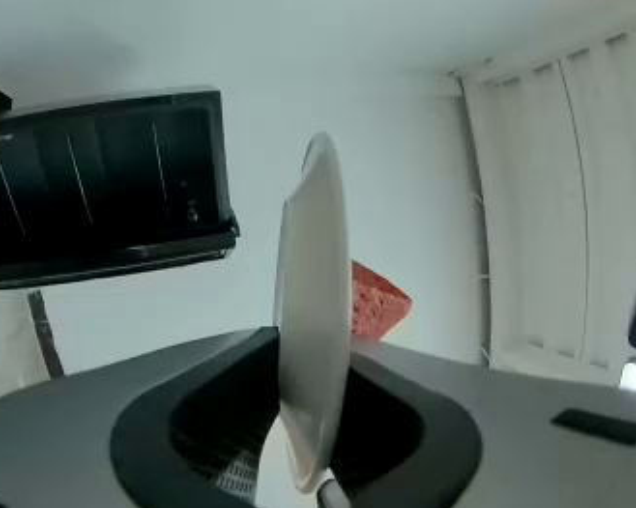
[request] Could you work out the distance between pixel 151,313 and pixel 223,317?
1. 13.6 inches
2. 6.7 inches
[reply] 1
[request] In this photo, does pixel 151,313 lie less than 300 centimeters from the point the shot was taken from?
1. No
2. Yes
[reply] 2
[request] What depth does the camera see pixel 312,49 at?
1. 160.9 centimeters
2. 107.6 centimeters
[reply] 2
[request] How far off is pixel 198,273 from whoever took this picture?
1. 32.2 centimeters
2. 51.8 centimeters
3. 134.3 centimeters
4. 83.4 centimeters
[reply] 3
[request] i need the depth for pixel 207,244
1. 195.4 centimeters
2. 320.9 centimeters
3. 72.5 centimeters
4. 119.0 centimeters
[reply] 3
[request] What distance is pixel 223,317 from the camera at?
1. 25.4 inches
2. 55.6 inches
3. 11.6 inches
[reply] 2
